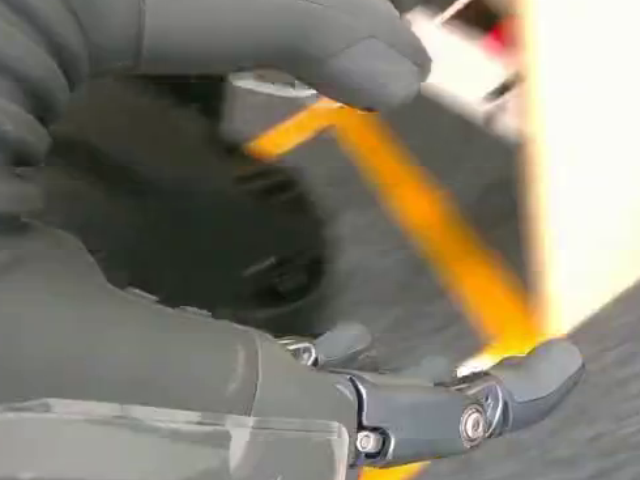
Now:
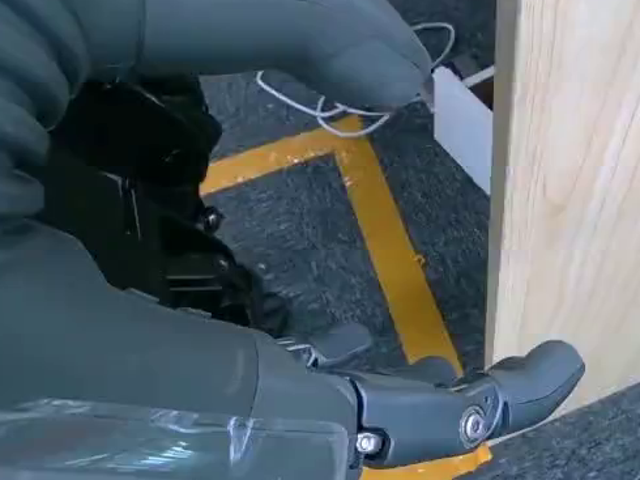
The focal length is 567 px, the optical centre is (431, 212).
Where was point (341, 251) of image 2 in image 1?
[365, 208]
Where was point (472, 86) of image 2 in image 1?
[448, 21]
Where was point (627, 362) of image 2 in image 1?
out of view
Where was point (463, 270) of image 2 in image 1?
[484, 194]
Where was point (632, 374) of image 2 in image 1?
out of view
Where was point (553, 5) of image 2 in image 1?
out of view
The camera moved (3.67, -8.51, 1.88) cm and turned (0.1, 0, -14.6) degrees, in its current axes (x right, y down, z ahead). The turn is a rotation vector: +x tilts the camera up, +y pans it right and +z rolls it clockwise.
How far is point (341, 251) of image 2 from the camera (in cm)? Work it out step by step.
In image 1: (365, 208)
Lens distortion: small
Without the rotation = (365, 208) rotated by (-0.1, 0, 14.6) degrees = (368, 192)
Parallax in y = 192 − 251 = -59 px
Pixels from centre = 192 − 212 = -20 px
Depth = (focal length × move down − pixels from centre × move ahead) / parallax = (567 × (-8.51) − (-20) × 1.88) / (-59) = (-4825.17 − (-37.6)) / (-59) = -4787.57 / (-59) = 81.1 cm
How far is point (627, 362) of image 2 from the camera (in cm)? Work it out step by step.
In image 1: out of view, so can't triangulate
Depth ≈ 58.6 cm
